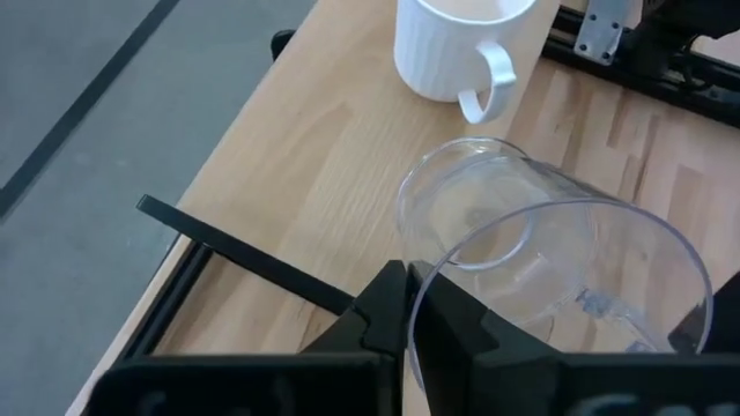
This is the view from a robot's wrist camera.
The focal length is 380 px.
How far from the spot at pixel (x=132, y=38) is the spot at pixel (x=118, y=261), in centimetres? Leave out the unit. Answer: 94.8
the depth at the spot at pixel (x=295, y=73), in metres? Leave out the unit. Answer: 0.304
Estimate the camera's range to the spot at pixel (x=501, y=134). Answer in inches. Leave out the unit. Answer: 11.5
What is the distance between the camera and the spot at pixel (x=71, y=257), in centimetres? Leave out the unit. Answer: 124.7
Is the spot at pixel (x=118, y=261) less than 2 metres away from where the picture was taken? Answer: Yes.
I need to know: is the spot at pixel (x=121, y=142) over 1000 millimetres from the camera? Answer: Yes.
